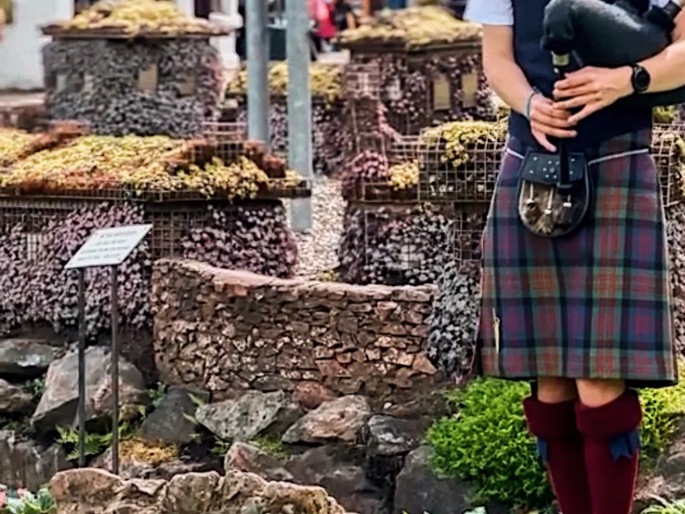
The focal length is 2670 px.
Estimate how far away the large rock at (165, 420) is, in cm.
1006.2
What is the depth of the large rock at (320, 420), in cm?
969.5
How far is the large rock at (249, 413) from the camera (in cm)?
996.1
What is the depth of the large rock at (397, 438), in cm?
947.7
